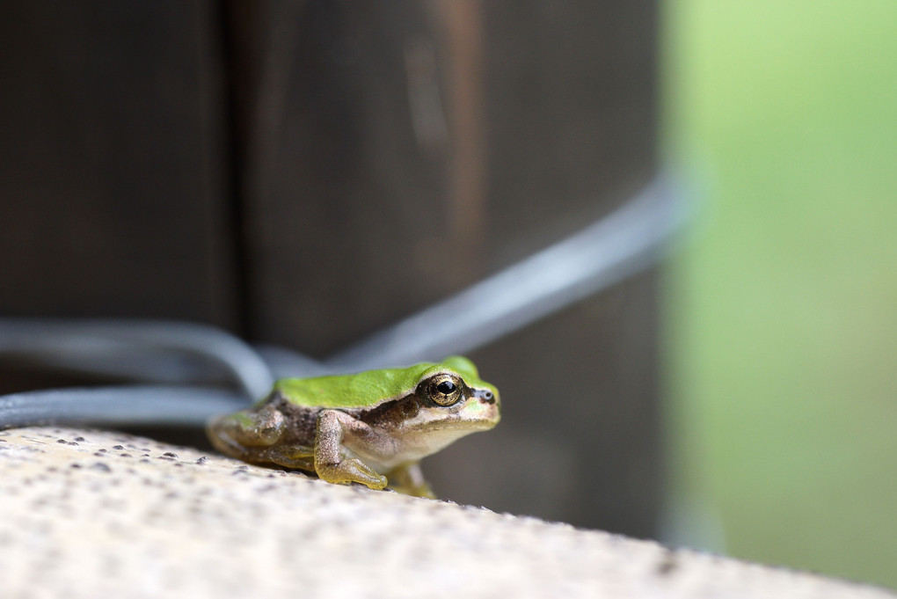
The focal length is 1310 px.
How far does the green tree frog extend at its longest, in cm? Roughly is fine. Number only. 3
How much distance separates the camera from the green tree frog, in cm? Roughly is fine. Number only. 14
